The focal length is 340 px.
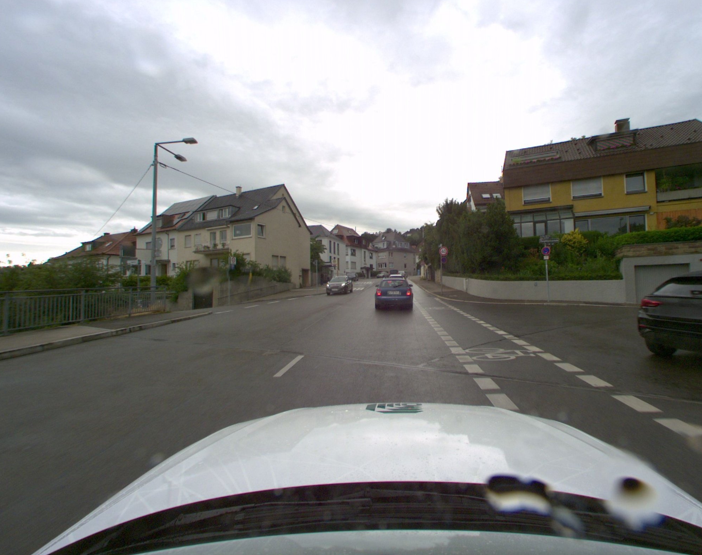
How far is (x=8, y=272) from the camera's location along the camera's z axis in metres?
18.2

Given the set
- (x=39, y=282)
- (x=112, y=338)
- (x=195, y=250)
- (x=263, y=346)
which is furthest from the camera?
(x=195, y=250)

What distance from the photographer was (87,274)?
16007 millimetres

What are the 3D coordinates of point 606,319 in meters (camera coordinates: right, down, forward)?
(8.12, 1.31, 10.04)

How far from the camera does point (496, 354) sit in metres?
6.33

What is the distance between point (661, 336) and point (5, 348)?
13460 mm

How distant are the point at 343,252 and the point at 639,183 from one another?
180ft

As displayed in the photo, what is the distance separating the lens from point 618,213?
21.4 m

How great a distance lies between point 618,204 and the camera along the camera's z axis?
21.4 meters

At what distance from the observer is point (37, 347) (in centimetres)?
895

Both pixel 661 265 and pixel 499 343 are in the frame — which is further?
pixel 661 265

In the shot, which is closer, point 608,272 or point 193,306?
point 608,272

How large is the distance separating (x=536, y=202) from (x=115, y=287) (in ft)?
86.2

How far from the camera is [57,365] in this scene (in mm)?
7369

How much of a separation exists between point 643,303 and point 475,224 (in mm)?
17571

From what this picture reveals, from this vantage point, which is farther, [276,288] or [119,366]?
[276,288]

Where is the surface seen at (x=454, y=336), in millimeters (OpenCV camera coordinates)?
(2603, 1441, 8302)

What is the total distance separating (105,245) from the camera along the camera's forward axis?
175ft

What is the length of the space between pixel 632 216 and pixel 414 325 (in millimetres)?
24254

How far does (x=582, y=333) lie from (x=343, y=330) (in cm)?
627

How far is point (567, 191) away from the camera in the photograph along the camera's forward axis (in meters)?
22.9

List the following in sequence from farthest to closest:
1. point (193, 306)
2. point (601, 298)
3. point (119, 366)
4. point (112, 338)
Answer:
point (193, 306), point (601, 298), point (112, 338), point (119, 366)

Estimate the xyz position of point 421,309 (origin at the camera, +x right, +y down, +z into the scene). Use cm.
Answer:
(322, 142, 1516)
